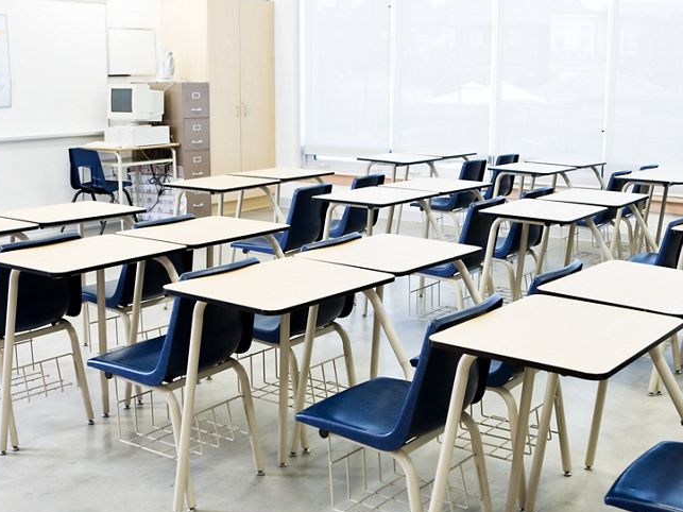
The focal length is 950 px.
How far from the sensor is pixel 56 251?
3912mm

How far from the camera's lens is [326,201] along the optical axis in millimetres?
5827

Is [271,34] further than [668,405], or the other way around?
[271,34]

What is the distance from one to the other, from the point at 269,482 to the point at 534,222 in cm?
229

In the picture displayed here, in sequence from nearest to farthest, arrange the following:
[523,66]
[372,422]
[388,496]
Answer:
[372,422], [388,496], [523,66]

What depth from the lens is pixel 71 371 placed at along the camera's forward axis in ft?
15.7

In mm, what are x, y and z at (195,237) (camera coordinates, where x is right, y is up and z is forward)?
(-642, 81, 4240)

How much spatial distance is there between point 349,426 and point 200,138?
753 cm

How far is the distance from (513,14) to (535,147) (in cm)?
132

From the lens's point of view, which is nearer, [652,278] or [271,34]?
[652,278]

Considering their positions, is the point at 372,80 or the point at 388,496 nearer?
the point at 388,496

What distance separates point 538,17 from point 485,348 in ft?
24.5

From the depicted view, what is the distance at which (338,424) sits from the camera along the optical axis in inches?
109

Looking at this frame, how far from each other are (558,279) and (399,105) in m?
7.15

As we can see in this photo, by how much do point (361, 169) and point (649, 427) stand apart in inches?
275

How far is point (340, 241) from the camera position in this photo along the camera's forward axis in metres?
4.01

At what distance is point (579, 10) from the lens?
9.02m

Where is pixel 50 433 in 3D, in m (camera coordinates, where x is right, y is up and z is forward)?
(-1.20, -0.74, 3.95)

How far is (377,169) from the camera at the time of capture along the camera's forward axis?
10539mm

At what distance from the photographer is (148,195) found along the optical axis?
32.7 feet

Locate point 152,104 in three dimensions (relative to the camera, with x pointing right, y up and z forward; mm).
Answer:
(-1833, 1467, 9376)

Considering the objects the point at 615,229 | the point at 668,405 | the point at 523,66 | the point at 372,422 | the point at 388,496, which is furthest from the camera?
the point at 523,66

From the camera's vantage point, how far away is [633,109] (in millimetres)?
8828
